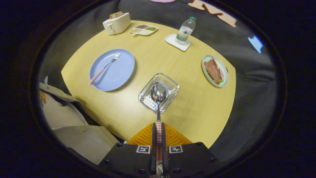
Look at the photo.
1. Tell me the distance from the viewpoint to the white tray at (172,40).
About 36.1 cm.
2. Does the spot at pixel (152,137) lie farther from the camera than the fork at (103,69)?
No.
3. How far from the camera would you say the spot at pixel (222,120) is?
About 30.7 cm.
